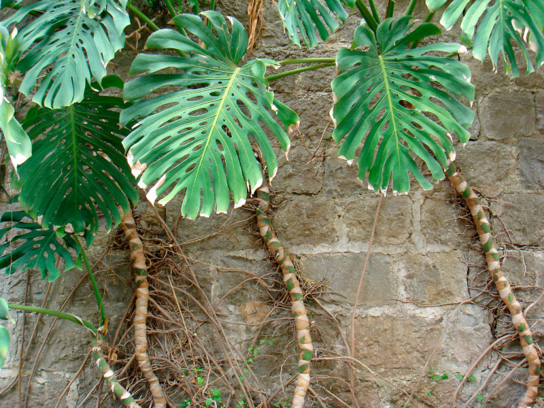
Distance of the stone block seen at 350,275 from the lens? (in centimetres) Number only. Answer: 268.7
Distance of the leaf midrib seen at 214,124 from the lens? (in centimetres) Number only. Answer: 211.2
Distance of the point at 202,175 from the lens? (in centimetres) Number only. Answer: 203.0
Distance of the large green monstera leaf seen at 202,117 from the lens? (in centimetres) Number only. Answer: 213.9
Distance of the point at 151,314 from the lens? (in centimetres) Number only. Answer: 264.5
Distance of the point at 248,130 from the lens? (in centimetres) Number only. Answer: 214.2
